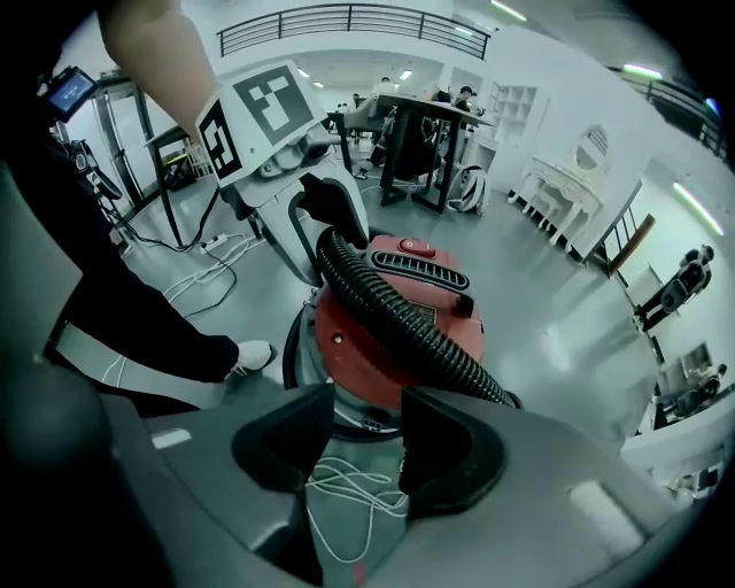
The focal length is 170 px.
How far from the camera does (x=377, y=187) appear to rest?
1.492m

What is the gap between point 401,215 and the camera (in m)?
1.195

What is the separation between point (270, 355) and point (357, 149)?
3308mm

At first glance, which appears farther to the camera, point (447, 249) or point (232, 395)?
point (447, 249)

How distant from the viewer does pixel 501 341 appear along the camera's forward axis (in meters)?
0.648

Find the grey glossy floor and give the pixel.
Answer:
[539, 343]

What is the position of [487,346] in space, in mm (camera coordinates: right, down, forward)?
(507, 203, 634)

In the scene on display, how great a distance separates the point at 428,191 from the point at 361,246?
5.897ft

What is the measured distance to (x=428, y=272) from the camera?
165 mm

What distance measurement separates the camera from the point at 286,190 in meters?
0.129

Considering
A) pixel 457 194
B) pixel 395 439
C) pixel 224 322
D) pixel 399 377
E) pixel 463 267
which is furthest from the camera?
pixel 457 194

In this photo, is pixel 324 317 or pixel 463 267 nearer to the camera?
pixel 324 317

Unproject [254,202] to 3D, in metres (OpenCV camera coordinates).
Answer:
(-0.088, -0.074, 0.112)

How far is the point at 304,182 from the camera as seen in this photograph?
0.147 m

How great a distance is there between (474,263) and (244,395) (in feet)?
4.230

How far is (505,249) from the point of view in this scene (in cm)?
110.6

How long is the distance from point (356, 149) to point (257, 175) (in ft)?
11.023

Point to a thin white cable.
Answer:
(350, 484)

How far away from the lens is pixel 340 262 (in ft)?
0.498
